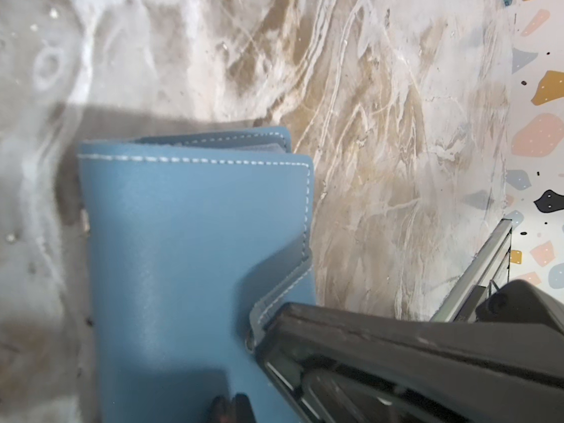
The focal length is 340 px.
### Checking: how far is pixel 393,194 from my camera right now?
Its depth is about 21.6 cm.

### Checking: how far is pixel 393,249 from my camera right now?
Its depth is about 22.3 cm.

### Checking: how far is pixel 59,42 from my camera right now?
Its depth is about 6.7 cm.

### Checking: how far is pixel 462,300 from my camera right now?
Its depth is about 35.7 cm.

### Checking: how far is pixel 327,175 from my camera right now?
Its depth is about 15.6 cm.

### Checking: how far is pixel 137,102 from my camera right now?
Its depth is about 8.2 cm.

